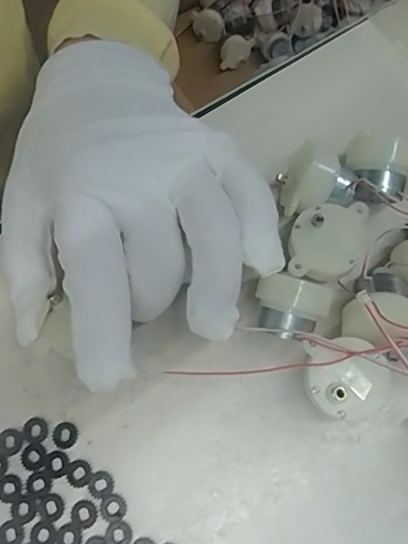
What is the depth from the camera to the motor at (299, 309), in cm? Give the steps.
Edges: (255, 296), (333, 296)
True size across the line of sight ≈ 3.3 cm
Size in the image = 333 − 255 = 78 px
Focal length ≈ 500 px
Distance from the camera = focal length × true size / size in the image = 500 × 3.3 / 78 = 21.2 cm
